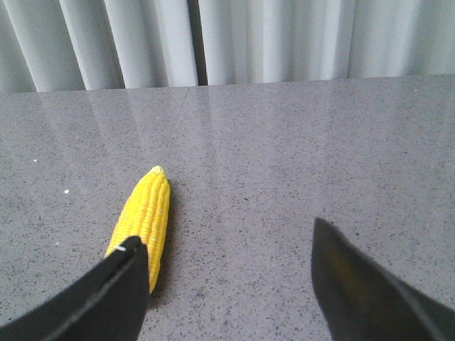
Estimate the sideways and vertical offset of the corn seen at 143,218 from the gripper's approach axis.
left 3.3 inches; down 3.8 inches
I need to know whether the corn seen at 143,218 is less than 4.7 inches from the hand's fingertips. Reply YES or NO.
NO
